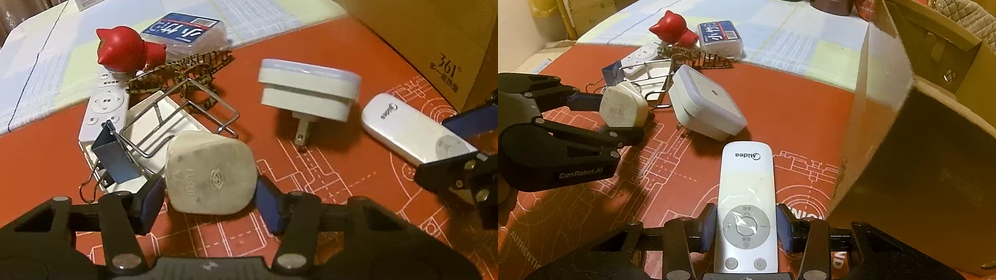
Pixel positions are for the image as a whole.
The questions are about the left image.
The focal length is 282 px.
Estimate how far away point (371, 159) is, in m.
0.166
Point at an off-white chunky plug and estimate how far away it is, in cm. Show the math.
Position in the image: (211, 170)
Opposite edges: (164, 170), (258, 176)
Size in pixels = √((258 − 164)² + (176 − 170)²) = 94 px
Physical size ≈ 4.8 cm
Distance = focal length × physical size / size in pixels = 282 × 4.8 / 94 = 14.4 cm
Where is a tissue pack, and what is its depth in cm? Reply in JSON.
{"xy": [185, 31], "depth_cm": 27.2}
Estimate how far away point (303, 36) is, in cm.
28.4
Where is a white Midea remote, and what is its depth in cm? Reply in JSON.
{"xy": [401, 125], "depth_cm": 16.1}
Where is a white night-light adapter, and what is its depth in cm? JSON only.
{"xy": [307, 91], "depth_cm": 15.5}
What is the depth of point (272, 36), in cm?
29.5
